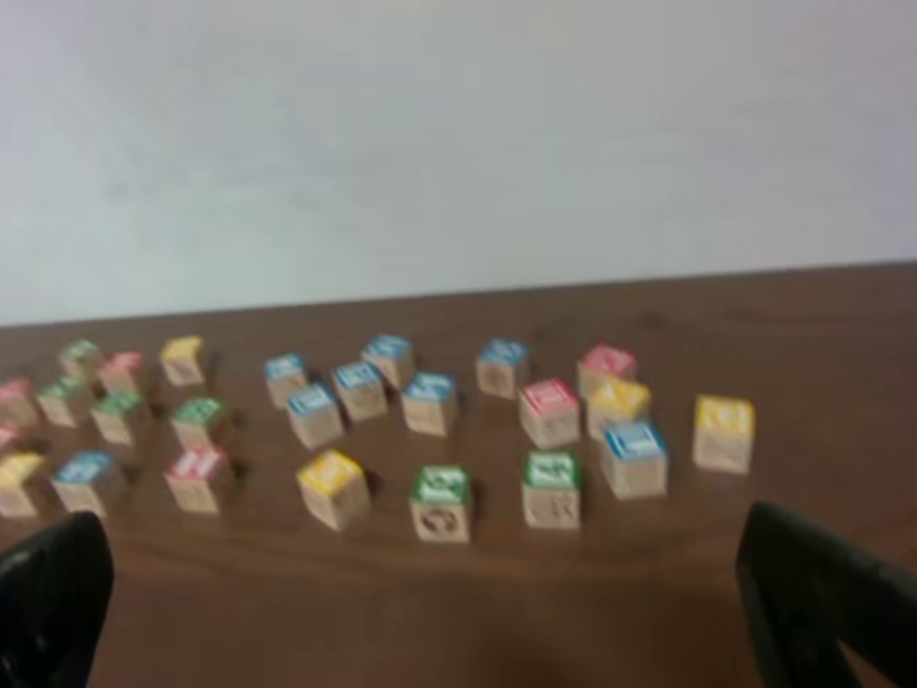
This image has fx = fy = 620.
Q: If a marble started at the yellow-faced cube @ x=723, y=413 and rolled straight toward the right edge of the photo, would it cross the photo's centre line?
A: No
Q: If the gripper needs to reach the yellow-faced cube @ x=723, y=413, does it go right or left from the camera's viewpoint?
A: Right
